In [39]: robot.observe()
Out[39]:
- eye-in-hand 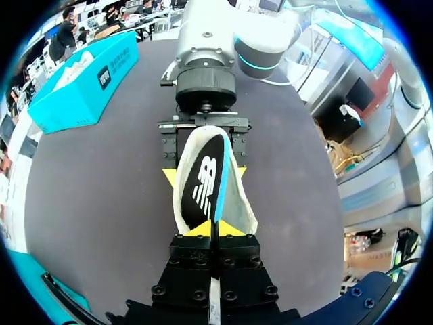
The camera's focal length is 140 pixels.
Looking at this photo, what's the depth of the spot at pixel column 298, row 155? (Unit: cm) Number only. 31.0
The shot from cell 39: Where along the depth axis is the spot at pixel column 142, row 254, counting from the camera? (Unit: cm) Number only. 17.5
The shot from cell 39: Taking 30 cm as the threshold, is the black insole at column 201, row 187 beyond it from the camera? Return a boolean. False
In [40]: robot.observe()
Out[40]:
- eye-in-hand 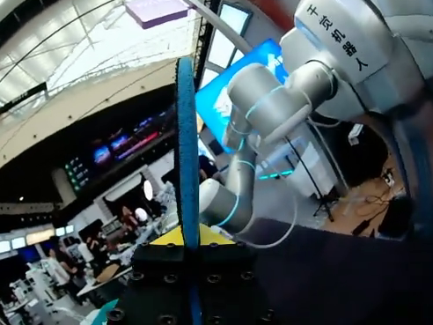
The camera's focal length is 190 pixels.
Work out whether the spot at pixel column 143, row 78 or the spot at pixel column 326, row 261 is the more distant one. spot at pixel column 143, row 78
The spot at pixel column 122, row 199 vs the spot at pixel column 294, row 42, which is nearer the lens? spot at pixel column 294, row 42
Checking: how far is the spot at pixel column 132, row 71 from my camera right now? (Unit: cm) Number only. 476.7
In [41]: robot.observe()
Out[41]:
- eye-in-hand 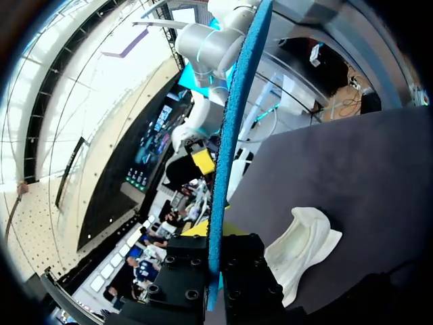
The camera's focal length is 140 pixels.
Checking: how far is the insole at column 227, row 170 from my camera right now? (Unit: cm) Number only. 6.2
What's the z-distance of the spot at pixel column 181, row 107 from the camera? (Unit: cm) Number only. 583.4
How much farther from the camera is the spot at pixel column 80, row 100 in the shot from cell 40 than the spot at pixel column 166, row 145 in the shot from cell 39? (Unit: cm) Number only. 392.7
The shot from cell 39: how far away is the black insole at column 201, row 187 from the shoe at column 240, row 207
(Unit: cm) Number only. 4.6
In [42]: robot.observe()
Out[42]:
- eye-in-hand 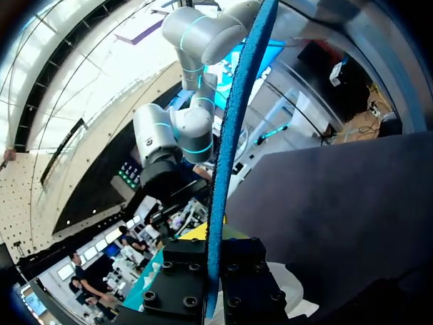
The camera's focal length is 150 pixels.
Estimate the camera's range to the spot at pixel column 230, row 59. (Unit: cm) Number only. 131.8
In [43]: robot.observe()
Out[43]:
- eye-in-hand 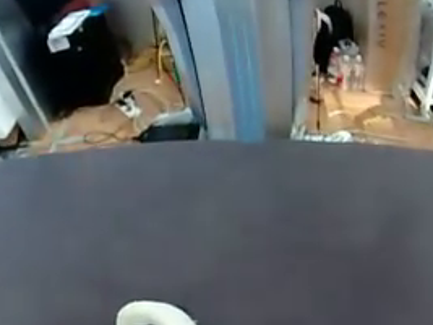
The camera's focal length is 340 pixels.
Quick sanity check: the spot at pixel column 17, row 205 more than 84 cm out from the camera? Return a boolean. False
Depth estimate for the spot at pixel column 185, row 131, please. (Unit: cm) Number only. 122.2
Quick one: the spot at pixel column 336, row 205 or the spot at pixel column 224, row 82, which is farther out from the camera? spot at pixel column 224, row 82
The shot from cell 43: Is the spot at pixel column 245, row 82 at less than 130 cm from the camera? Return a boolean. True
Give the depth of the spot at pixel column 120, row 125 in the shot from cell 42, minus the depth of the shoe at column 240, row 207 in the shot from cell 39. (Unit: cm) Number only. 461.2
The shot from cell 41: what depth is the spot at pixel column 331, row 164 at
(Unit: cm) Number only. 30.2
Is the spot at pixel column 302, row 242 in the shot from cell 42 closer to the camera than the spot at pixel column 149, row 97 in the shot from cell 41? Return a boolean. True
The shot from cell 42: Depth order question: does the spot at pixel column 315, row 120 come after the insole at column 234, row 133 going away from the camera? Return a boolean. True
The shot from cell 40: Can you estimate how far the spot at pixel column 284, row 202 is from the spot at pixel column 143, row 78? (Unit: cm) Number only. 518.3
